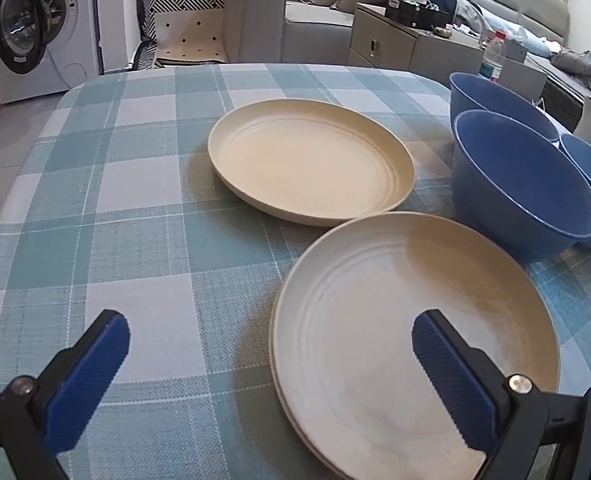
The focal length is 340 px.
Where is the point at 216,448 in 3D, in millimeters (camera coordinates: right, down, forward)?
(-40, 114, 155)

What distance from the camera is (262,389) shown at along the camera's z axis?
0.183 m

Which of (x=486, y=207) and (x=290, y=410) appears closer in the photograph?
(x=290, y=410)

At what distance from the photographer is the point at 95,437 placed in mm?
142

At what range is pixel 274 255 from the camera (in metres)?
0.251

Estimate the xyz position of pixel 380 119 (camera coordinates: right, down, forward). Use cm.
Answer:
(11.8, -16.3, 43.1)

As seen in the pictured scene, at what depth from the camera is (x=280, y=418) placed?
0.173 m

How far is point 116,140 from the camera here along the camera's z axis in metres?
0.323

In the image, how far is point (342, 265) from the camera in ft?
0.764

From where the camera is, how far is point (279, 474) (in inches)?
5.91

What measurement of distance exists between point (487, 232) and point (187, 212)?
0.246 meters

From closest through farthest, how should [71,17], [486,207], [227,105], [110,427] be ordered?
1. [110,427]
2. [486,207]
3. [227,105]
4. [71,17]

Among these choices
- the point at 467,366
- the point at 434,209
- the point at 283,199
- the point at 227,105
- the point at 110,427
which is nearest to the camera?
the point at 467,366

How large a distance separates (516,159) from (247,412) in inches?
13.71

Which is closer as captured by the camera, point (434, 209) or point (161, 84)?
point (434, 209)

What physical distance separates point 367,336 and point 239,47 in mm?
1398

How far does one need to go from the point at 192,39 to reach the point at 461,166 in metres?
2.091

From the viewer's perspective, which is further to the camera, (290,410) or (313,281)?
(313,281)

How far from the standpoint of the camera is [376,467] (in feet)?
0.472

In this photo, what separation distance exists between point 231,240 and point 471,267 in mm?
192

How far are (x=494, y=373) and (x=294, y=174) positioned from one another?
265mm

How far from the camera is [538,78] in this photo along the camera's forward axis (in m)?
0.960

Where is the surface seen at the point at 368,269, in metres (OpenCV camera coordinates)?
(0.052, 0.021, 0.238)
